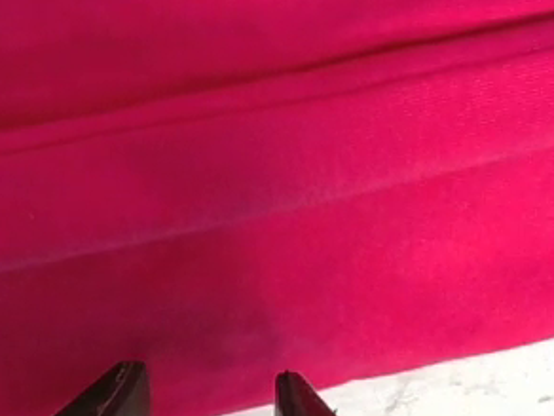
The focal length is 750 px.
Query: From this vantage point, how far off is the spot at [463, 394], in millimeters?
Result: In this image, the depth of the spot at [463, 394] is roughly 193 mm.
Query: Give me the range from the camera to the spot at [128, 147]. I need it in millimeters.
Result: The z-distance from the camera to the spot at [128, 147] is 124 mm.
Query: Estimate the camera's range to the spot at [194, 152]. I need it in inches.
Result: The spot at [194, 152] is at a depth of 5.0 in.
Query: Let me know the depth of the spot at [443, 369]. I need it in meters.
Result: Along the camera's viewing axis, the spot at [443, 369] is 0.185 m out.
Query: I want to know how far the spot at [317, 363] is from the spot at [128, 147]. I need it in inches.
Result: The distance of the spot at [317, 363] from the spot at [128, 147] is about 2.7 in.
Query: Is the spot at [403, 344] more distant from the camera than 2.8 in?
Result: yes
